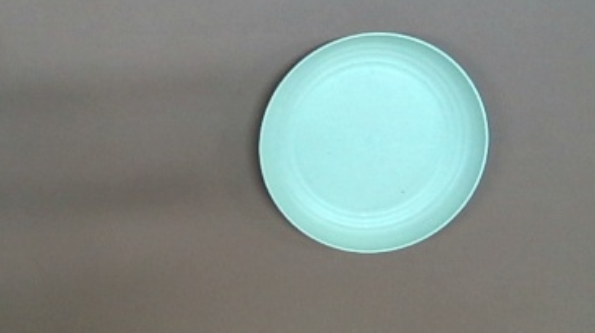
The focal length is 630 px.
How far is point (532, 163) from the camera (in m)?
0.644
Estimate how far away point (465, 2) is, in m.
0.605
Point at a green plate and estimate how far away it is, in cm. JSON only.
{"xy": [374, 129], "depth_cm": 63.6}
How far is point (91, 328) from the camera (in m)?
0.709
